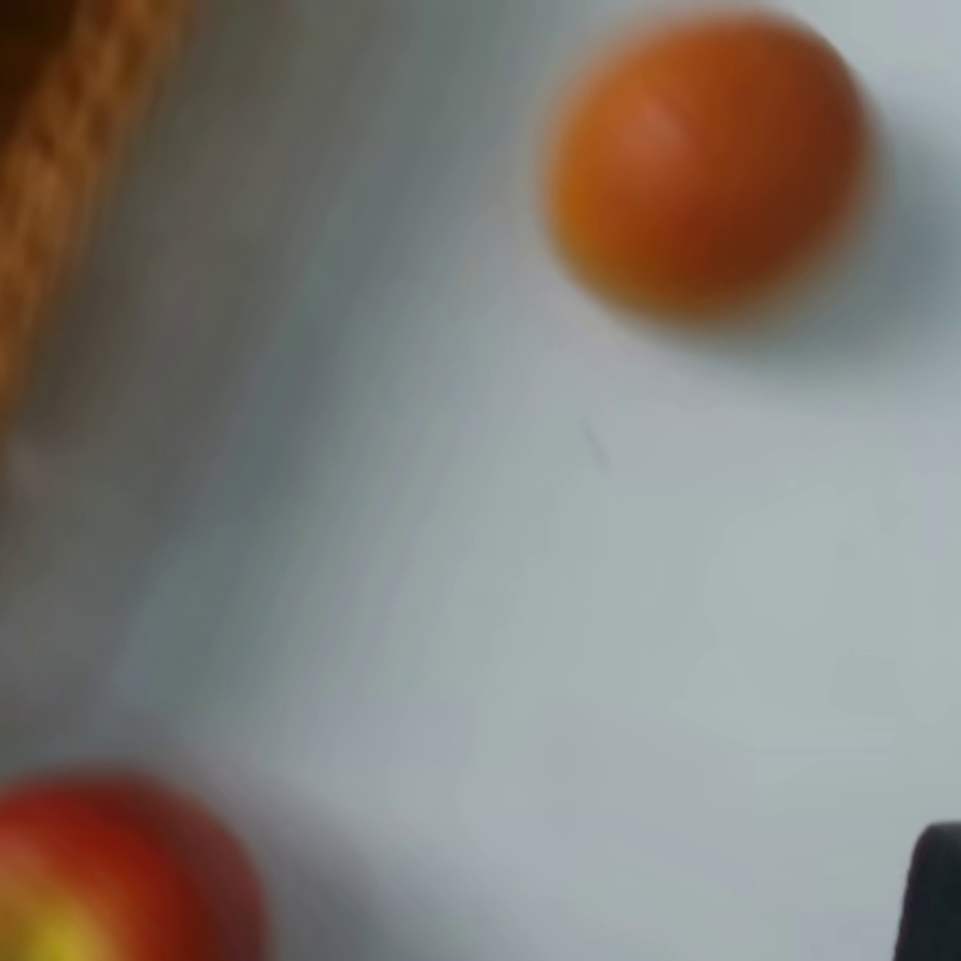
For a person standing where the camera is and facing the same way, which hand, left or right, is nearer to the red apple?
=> left
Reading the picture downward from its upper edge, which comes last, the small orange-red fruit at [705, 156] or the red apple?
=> the red apple
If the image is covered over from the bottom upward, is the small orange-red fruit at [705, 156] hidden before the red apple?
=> no
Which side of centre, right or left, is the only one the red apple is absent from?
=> right
